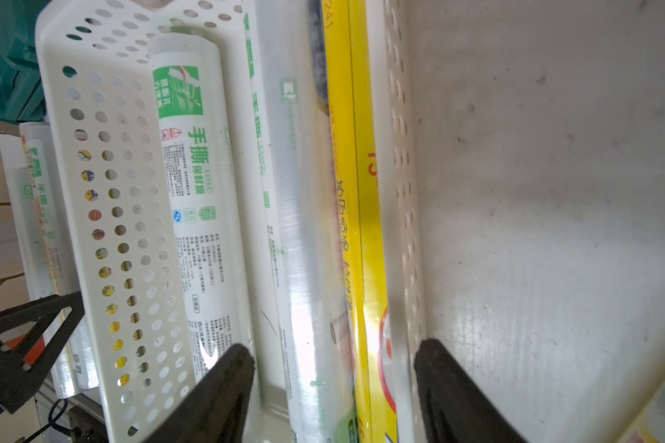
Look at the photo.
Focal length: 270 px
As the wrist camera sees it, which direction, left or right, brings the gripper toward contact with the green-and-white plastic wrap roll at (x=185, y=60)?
left
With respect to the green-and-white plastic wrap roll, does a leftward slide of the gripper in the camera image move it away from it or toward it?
toward it
